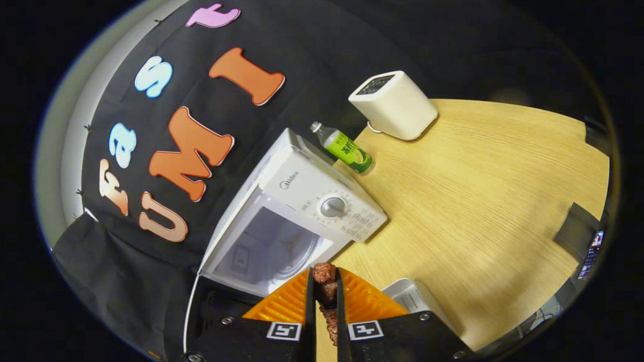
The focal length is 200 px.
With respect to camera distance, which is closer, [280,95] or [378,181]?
[378,181]

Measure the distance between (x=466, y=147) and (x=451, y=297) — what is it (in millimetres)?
304

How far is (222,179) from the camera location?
29.05 inches

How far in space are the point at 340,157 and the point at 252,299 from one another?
0.46 m

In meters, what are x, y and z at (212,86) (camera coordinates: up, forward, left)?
(0.409, 0.578, 0.415)

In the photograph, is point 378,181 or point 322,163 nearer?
point 322,163

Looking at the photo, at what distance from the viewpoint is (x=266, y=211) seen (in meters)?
0.35

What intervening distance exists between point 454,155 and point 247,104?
2.255 ft

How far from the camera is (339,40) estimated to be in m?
0.59

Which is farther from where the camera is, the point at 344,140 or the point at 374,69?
the point at 374,69

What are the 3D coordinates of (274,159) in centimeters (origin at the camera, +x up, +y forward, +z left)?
(3.7, 28.7, 7.2)

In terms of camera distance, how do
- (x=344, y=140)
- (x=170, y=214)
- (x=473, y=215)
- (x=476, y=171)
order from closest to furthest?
(x=473, y=215), (x=476, y=171), (x=344, y=140), (x=170, y=214)

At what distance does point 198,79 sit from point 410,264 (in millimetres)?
907

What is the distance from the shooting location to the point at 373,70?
2.210 feet

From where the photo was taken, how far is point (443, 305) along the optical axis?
0.569 ft

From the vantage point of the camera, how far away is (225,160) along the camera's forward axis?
709 mm

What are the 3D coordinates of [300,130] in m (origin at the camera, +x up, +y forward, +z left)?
(0.225, 0.734, 0.083)

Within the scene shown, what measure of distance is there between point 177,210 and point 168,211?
0.201 feet

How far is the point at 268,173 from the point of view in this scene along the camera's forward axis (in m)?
0.27

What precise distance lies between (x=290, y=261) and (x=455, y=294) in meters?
0.41

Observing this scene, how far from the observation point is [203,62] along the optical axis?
20.45 inches

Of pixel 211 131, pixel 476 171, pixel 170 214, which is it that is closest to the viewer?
pixel 476 171

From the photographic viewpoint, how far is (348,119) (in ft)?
2.48
